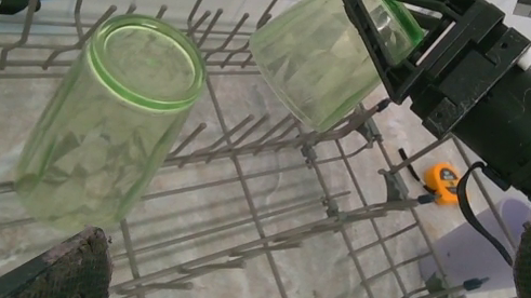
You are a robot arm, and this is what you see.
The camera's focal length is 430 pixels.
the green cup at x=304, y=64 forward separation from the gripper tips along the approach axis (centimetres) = 18
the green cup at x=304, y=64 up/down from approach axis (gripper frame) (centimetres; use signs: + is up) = -3
